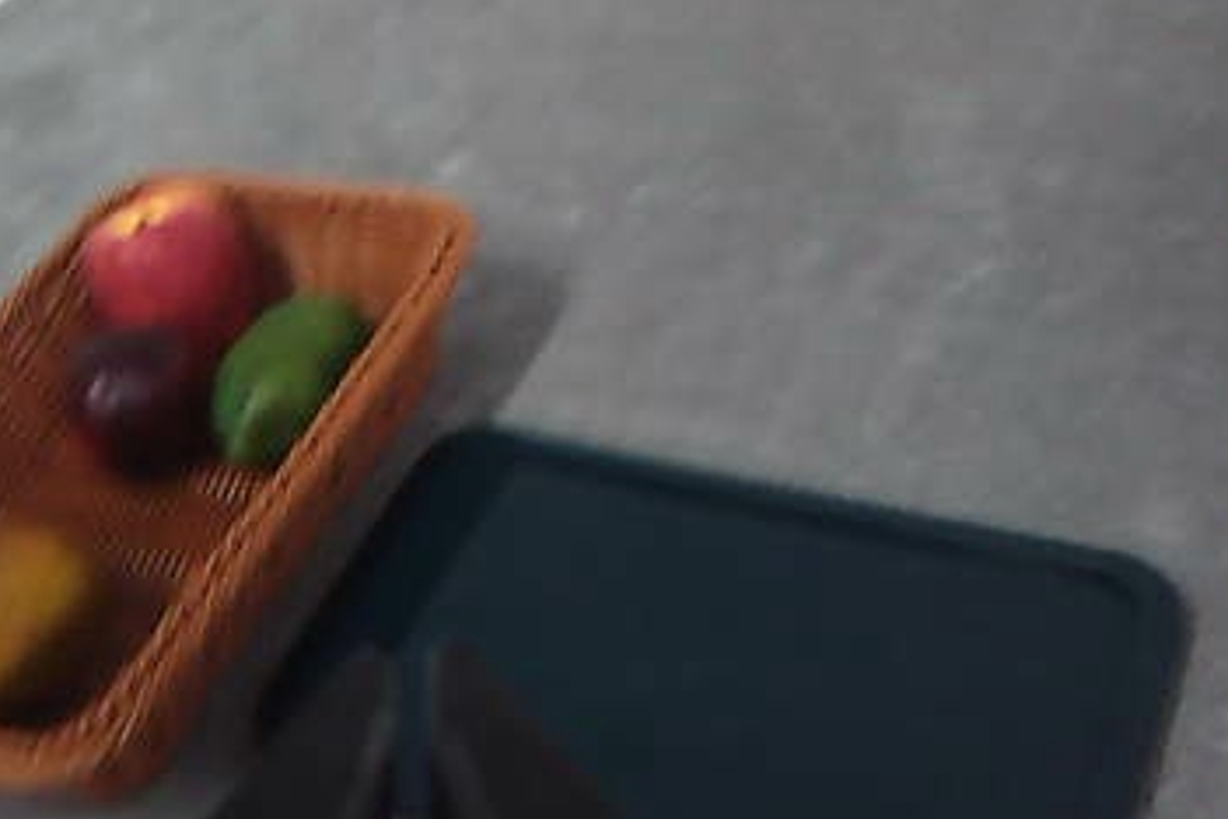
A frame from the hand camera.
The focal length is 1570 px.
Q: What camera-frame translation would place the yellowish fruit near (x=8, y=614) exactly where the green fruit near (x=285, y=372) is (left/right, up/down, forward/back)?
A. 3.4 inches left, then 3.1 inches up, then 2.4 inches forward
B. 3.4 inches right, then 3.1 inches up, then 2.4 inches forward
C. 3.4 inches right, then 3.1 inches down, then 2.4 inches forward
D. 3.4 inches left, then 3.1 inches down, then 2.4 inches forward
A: B. 3.4 inches right, then 3.1 inches up, then 2.4 inches forward
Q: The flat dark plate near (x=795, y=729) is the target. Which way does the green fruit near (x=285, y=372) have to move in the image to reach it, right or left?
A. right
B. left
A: A. right
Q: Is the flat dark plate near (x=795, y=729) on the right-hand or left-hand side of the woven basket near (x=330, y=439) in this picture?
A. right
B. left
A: A. right
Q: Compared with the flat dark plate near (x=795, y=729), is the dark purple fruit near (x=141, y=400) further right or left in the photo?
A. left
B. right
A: A. left
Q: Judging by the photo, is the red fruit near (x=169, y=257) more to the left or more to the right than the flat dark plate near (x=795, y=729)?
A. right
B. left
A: B. left
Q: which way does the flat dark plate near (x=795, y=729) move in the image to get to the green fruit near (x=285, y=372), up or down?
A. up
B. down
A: A. up
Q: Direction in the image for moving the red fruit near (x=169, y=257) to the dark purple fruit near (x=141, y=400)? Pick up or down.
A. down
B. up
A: A. down
